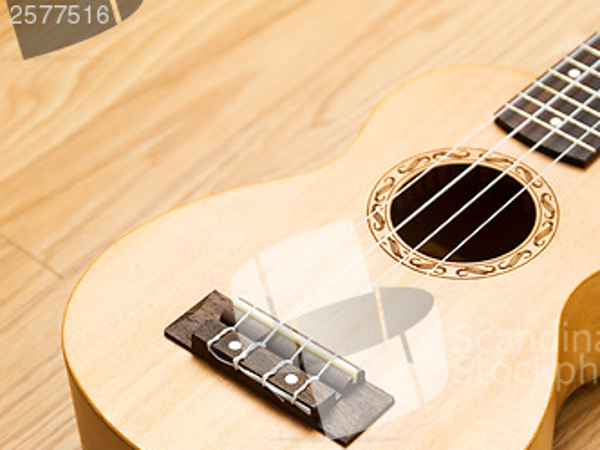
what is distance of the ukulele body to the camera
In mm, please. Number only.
605

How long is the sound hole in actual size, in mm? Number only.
53

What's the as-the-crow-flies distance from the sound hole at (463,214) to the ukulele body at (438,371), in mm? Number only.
91

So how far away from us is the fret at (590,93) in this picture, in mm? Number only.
690

